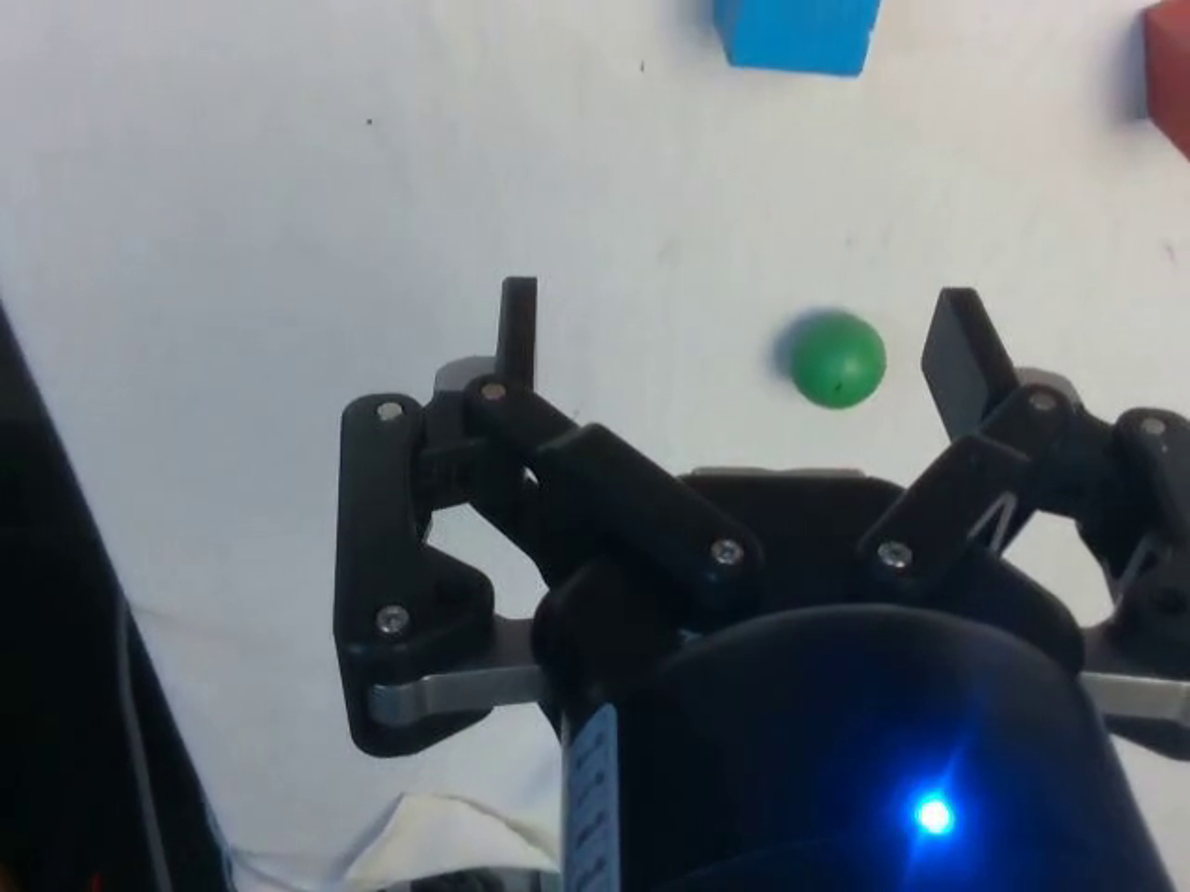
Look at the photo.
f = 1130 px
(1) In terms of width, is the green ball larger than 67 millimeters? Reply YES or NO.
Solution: NO.
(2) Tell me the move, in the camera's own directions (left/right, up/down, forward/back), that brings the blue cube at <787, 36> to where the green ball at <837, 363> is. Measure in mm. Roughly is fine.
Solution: Right by 42 millimeters; down by 102 millimeters; forward by 115 millimeters.
